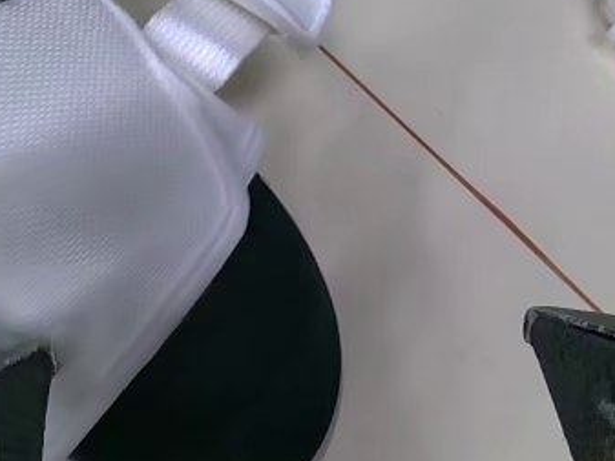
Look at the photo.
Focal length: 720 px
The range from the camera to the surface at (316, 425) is 21.3 cm.
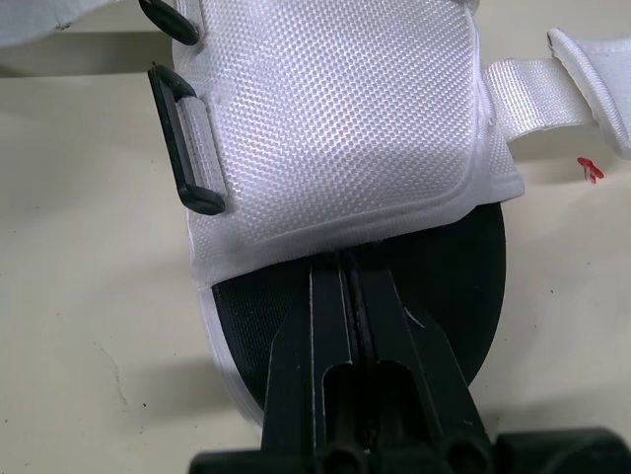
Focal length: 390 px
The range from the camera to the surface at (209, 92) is 9.4 cm.
